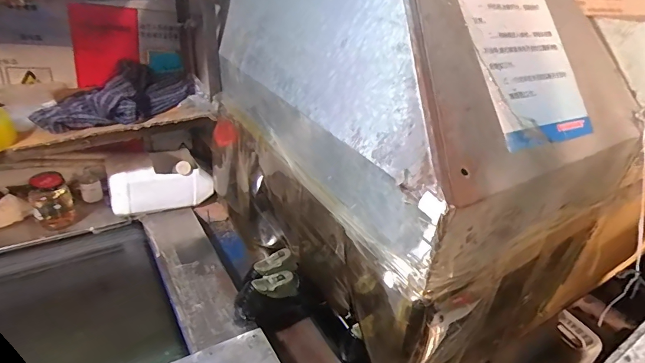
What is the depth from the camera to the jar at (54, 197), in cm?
95.0
